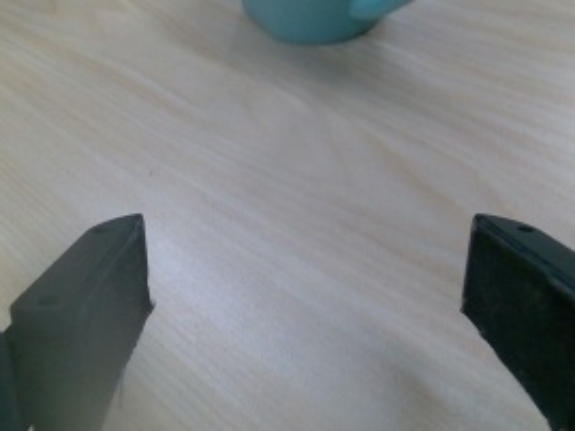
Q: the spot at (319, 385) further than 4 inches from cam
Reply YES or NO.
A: YES
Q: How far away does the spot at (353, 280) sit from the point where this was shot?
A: approx. 6.0 inches
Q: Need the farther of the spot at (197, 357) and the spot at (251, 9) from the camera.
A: the spot at (251, 9)
